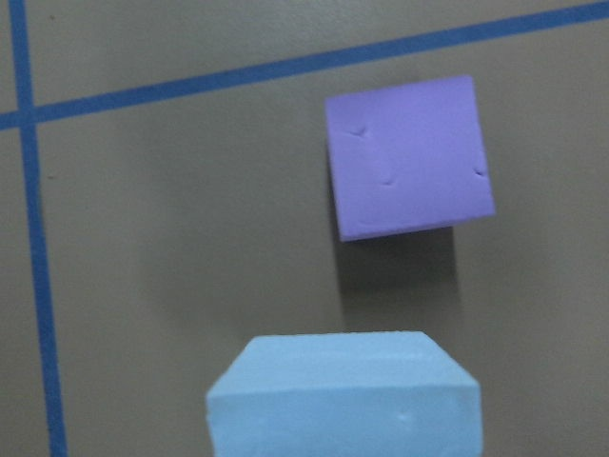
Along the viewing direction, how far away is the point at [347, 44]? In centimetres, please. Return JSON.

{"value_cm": 24.5}

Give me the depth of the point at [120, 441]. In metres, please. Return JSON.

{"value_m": 0.238}

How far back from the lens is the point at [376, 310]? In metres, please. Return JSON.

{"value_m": 0.234}

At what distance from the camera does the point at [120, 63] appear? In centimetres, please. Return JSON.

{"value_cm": 25.2}

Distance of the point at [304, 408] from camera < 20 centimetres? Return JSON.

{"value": true}

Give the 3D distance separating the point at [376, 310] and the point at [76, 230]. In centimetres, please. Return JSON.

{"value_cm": 17.3}

